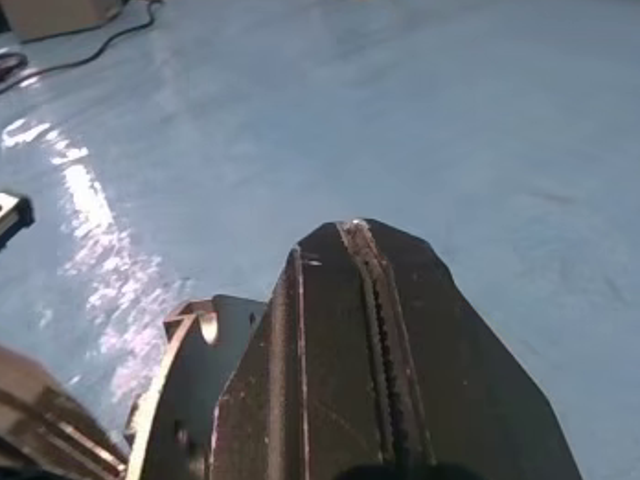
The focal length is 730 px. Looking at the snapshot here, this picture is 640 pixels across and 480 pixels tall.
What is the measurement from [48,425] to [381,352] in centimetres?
13.2

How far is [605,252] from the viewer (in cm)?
28.1

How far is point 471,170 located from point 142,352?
0.175m

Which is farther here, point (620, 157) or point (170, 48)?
point (170, 48)

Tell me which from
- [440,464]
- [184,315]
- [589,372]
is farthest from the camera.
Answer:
[589,372]

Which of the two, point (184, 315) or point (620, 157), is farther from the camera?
point (620, 157)

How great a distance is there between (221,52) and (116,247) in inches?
11.06

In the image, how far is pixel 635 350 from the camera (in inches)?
9.38

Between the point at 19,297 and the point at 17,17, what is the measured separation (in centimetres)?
53.0

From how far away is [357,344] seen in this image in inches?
2.87

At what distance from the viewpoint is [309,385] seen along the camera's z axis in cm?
6.8

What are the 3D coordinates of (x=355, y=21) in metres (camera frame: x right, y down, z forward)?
(0.030, -0.180, 0.589)

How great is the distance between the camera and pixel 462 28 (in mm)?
515

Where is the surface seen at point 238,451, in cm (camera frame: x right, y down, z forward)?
(-0.7, 1.9, 6.7)

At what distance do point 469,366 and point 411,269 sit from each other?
0.047ft

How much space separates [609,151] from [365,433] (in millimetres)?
308

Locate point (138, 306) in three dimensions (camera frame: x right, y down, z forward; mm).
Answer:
(-80, 29, 321)

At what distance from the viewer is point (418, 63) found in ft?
1.580

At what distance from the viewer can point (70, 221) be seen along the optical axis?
15.88 inches

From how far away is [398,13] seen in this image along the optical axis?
57.7 cm

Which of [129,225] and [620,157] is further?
[129,225]

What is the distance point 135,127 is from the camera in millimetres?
498

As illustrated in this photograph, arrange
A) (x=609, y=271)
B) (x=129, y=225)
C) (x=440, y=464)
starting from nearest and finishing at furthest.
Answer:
(x=440, y=464) → (x=609, y=271) → (x=129, y=225)
